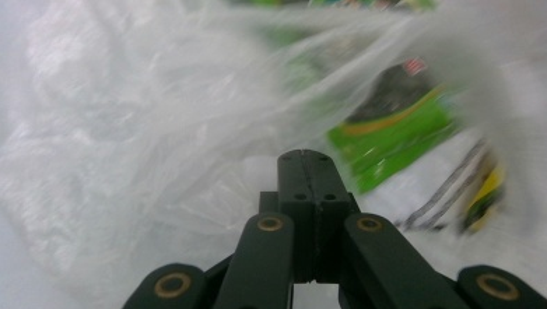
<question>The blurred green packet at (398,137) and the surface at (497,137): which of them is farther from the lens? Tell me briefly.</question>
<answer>The surface at (497,137), I'd say.</answer>
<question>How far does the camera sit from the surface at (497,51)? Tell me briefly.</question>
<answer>Looks like 172 mm.</answer>
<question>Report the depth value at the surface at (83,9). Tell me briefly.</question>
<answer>Approximately 134 mm.</answer>
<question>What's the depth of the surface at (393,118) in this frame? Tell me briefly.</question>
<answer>It's about 126 mm away.</answer>
